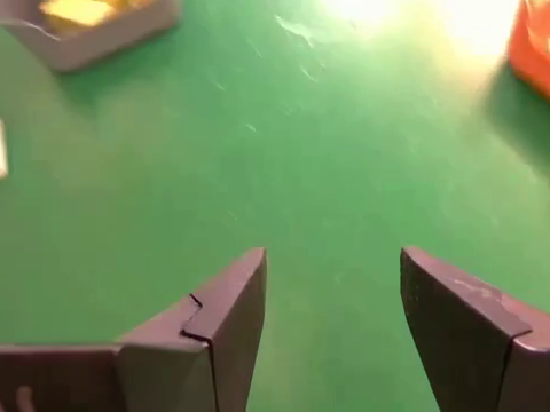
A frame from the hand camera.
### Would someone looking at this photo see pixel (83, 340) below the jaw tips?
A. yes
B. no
A.

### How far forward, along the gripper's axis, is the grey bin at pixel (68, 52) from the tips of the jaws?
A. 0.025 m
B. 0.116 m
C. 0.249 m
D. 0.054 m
C.

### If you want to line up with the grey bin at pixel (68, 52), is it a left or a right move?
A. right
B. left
B.

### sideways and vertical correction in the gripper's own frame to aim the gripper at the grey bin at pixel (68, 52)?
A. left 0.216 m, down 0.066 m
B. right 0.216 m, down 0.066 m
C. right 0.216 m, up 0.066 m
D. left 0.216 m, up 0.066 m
D.

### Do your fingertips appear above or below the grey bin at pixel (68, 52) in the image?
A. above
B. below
B.

